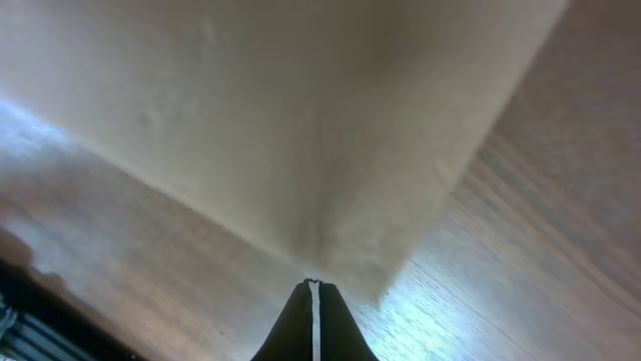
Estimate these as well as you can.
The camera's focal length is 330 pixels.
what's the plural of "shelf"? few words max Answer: It's "shelves"
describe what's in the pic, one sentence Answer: A blurry close-up of a tan, sheet-like object with a pointed corner on a brown wood-grain surface, with dark gripper fingertips at the bottom and part of a black object in the lower left.
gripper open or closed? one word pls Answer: Closed
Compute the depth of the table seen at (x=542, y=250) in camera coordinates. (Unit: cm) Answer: 23
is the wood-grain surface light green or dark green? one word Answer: Brown
